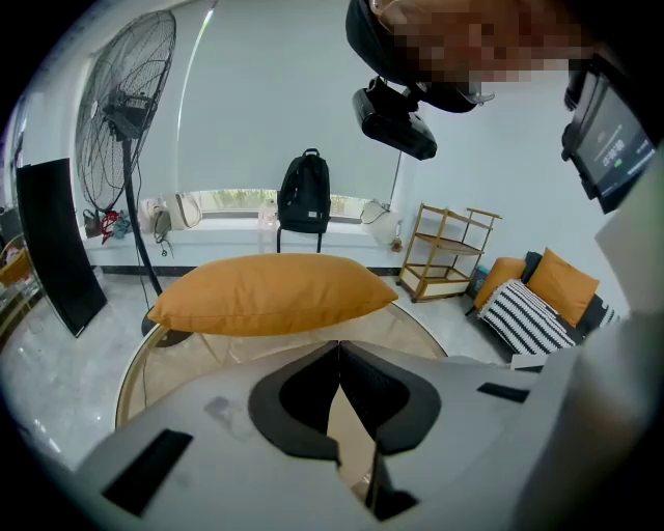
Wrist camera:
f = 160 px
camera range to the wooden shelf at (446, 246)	0.889 metres.
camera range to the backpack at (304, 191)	0.876 metres.
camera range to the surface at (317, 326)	0.215 metres.
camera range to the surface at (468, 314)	0.951 metres.
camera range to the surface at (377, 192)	1.125 metres.
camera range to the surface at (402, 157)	1.013 metres.
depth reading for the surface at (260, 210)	0.944 metres.
